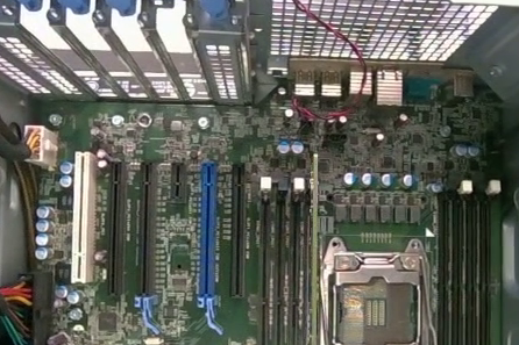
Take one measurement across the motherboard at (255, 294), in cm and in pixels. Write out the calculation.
Physical size ≈ 30.3 cm
Opposite edges: (56, 300), (498, 288)
Size in the image = √((498 − 56)² + (300 − 288)²) = 442 px
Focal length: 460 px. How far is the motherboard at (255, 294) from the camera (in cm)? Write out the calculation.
Depth = focal length × physical size / size in the image = 460 × 30.3 / 442 = 31.5 cm
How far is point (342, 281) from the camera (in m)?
0.314
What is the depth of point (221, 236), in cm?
31.7
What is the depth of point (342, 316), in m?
0.317
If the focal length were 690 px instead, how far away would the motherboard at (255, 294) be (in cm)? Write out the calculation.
Depth = focal length × physical size / size in the image = 690 × 30.3 / 442 = 47.3 cm
